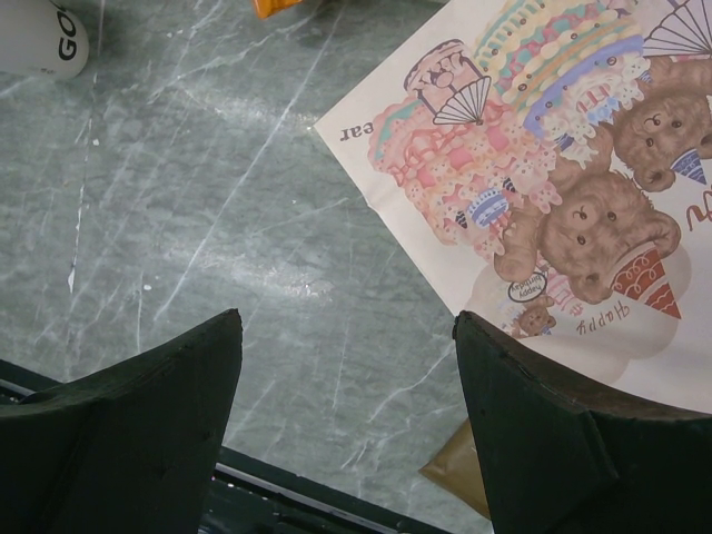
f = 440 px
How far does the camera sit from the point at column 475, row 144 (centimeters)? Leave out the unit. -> 22.2
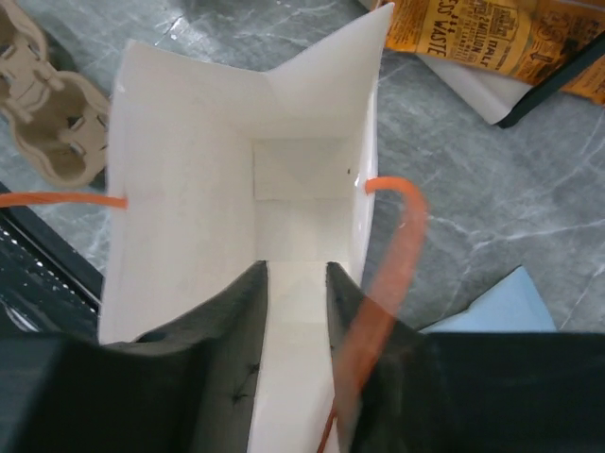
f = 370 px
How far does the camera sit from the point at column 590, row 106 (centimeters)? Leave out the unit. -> 40.9
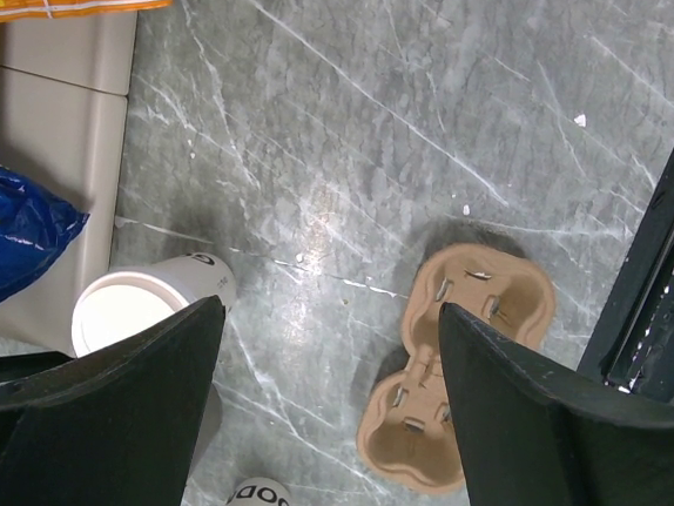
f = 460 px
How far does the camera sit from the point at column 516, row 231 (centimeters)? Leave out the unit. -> 36.6
